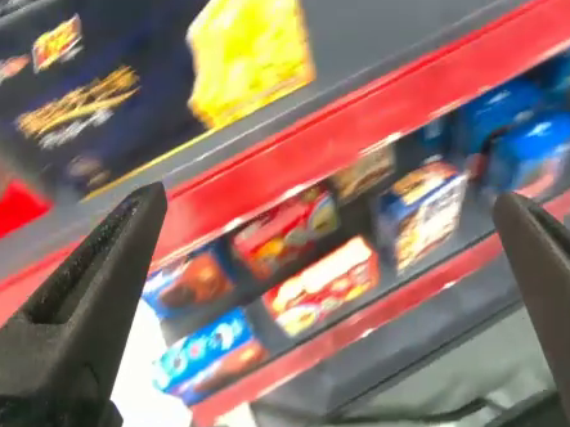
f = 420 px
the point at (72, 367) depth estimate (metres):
0.075
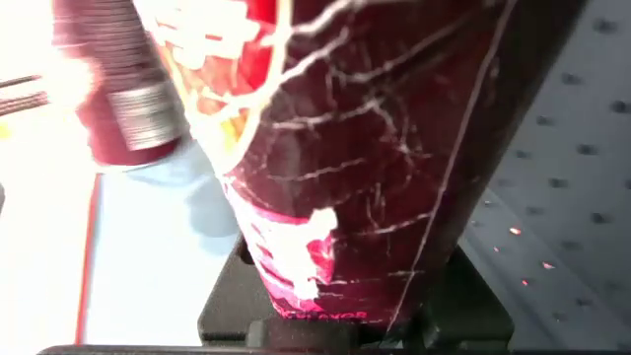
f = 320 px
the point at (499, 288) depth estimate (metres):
0.240
